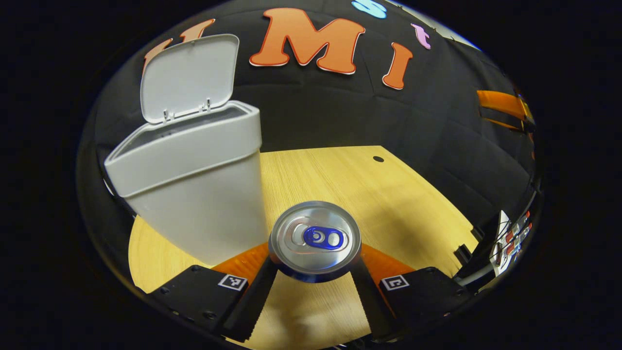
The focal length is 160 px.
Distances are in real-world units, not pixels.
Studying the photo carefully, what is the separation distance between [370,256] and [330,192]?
1.209 feet

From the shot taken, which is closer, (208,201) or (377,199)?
(208,201)

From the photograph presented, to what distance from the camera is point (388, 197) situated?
468 millimetres

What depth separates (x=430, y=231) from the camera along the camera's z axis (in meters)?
0.347

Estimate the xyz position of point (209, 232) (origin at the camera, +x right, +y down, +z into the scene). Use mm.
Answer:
(-154, 89, 189)

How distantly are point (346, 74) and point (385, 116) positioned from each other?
1.099ft

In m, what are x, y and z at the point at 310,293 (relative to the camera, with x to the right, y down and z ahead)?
(-0.001, 0.244, 0.225)

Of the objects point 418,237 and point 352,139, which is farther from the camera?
point 352,139

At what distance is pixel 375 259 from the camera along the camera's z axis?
3.90 inches

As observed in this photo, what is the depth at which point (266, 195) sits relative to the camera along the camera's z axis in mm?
440

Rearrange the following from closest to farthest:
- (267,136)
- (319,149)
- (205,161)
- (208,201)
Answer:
(205,161) < (208,201) < (267,136) < (319,149)

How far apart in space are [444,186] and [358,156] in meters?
0.697

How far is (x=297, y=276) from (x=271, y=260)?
0.093 feet

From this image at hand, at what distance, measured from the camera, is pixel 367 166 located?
61.5cm

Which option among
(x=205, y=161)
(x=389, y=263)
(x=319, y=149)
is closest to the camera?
(x=389, y=263)

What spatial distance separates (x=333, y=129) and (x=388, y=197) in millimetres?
388

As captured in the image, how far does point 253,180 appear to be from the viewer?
18.7cm

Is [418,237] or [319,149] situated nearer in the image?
[418,237]

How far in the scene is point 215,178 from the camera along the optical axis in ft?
0.490

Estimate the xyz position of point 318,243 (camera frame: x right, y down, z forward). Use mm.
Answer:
(5, 47, 96)

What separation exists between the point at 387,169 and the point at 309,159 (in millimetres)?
334

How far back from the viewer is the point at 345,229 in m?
0.102

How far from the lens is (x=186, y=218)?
15.1cm
